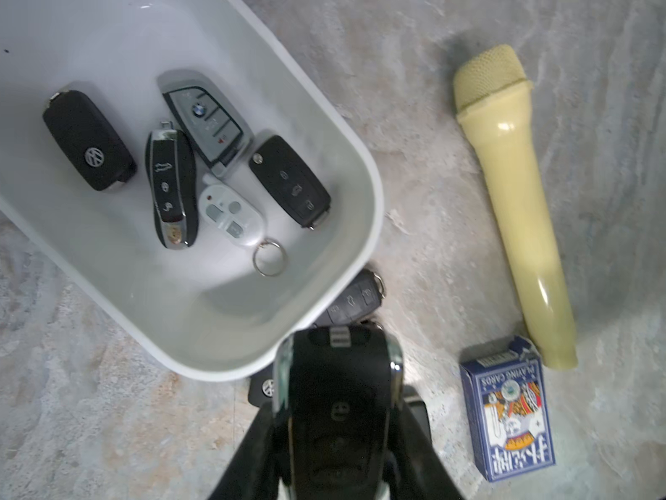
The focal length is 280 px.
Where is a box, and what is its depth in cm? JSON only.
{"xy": [503, 378], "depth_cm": 22.7}
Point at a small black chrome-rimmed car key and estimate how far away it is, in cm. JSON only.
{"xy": [170, 154], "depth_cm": 19.4}
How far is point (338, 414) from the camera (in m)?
0.071
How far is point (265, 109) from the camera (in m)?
0.212
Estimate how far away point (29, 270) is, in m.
0.213
